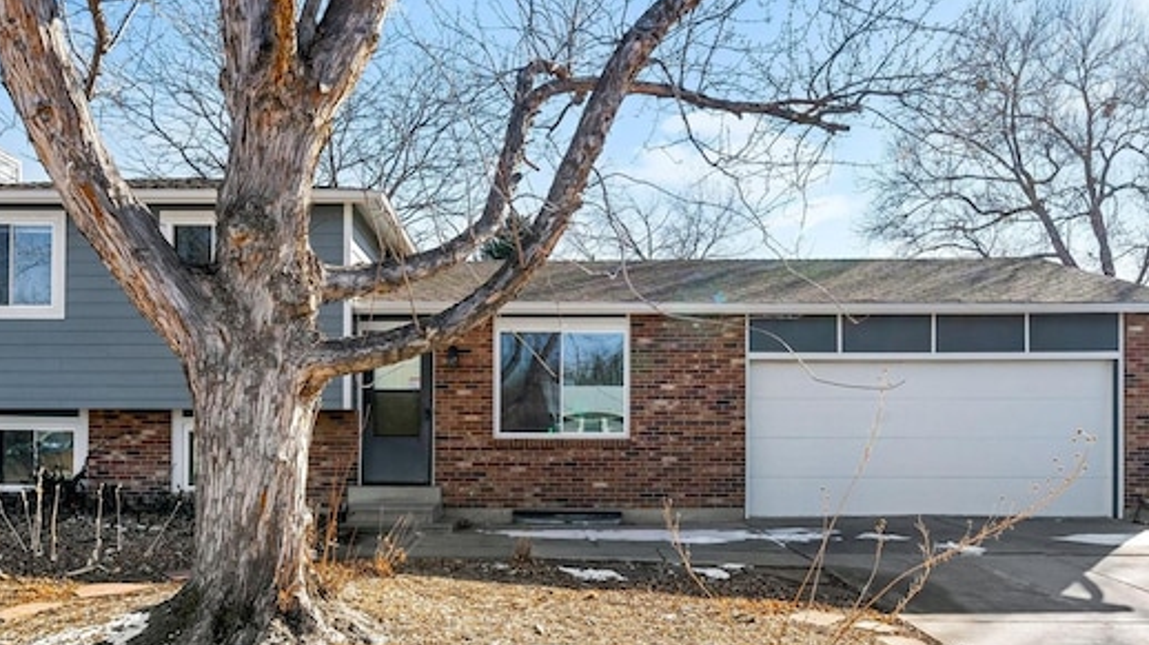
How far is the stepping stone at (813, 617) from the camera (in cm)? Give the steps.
Edges: (790, 615), (842, 621)
Real size: about 32.9 cm
Size in pixels = sqrt((842 - 790)^2 + (621 - 615)^2) = 52 px
Focal length: about 870 px
Depth = focal length * real size / size in pixels = 870 * 32.9 / 52 = 550.4 cm
